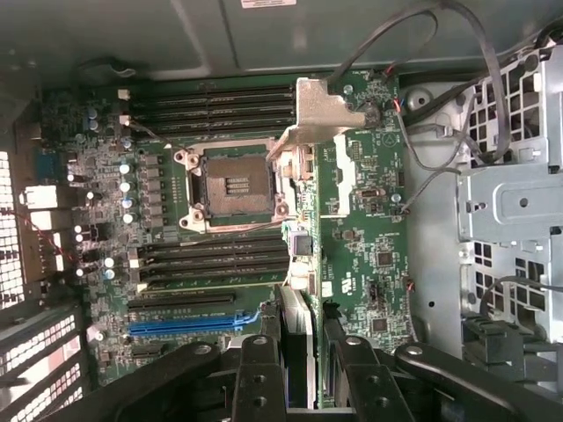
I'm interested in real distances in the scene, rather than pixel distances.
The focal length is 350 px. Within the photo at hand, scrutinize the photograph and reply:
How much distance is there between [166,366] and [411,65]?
29.4cm

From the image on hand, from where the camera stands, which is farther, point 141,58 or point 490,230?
point 141,58

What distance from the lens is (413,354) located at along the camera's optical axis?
9.9 cm

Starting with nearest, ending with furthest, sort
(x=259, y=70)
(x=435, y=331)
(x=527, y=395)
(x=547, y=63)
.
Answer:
(x=527, y=395), (x=547, y=63), (x=259, y=70), (x=435, y=331)

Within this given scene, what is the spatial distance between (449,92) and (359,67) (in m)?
0.087

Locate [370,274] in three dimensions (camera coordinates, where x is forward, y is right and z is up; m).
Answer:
(0.301, 0.078, -0.052)

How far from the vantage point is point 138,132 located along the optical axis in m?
0.287

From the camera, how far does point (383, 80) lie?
0.282 m

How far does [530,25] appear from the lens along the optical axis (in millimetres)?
239

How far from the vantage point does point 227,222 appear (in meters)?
0.294

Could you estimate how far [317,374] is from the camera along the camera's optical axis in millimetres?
128

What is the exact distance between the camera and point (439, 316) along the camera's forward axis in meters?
0.319

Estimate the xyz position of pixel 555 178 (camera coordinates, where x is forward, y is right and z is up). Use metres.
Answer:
(0.219, 0.176, 0.024)

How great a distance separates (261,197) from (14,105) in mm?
184

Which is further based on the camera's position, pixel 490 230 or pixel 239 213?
pixel 239 213

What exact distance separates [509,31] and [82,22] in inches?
11.18

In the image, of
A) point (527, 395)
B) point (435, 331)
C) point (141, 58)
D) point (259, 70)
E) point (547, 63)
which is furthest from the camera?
point (435, 331)

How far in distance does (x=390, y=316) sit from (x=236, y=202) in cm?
16.6

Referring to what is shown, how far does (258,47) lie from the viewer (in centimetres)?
24.3

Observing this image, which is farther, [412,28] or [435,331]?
[435,331]

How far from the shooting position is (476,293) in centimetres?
31.0

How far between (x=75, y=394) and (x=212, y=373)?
255mm

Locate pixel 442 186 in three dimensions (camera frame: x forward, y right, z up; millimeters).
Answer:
(315, 148, 26)
